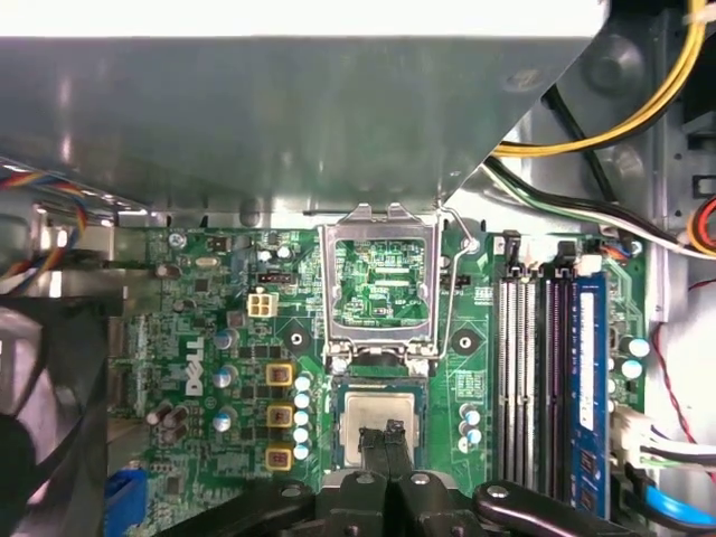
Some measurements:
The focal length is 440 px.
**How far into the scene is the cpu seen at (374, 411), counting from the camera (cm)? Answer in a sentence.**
I'd say 19.2cm.

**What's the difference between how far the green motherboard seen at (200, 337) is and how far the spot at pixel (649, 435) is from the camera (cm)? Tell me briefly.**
3.1cm more distance.

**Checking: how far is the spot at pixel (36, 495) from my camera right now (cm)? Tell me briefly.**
About 13.6cm from the camera.

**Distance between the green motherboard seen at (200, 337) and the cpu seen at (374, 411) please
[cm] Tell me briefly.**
roughly 8.5cm

